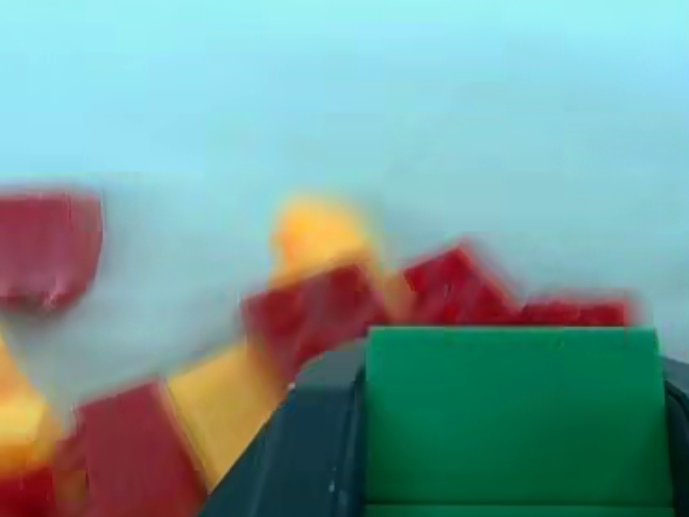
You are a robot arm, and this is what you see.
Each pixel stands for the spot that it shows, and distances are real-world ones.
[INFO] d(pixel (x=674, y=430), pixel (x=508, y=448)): 2 cm.
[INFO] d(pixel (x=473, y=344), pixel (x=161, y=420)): 10 cm.
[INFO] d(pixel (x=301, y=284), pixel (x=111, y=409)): 5 cm.
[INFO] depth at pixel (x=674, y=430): 7 cm.
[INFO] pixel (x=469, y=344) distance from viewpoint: 8 cm.
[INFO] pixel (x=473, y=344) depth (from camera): 8 cm.
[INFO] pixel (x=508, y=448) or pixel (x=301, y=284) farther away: Pixel (x=301, y=284).
